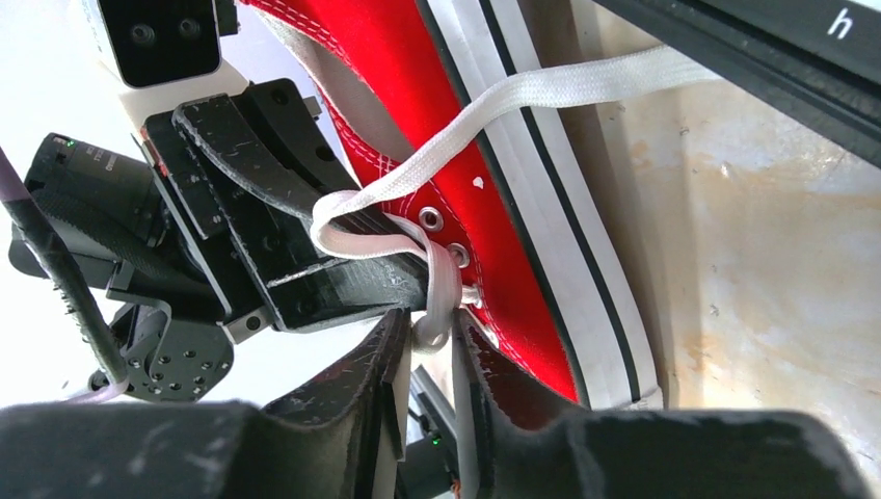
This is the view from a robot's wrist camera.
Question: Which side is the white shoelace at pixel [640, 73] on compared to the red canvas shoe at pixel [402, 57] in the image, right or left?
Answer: right

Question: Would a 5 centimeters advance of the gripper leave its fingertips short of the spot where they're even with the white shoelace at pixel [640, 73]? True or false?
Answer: false

